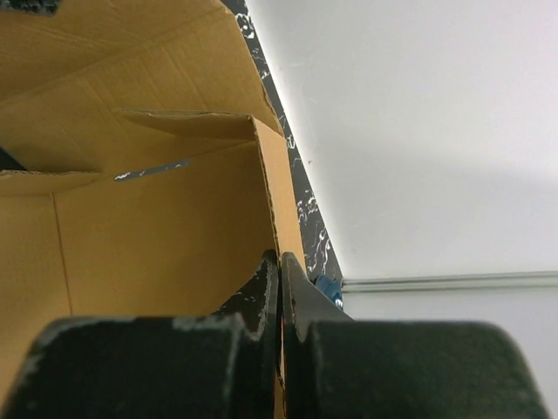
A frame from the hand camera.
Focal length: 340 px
3D distance between the spot at column 486, row 106 and the spot at column 260, row 149 - 22.3 inches
the spot at column 324, row 45 distance from viewpoint - 22.9 inches
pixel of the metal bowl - Metal bowl not found
box wall in frame - Yes
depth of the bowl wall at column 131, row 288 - Not in the image
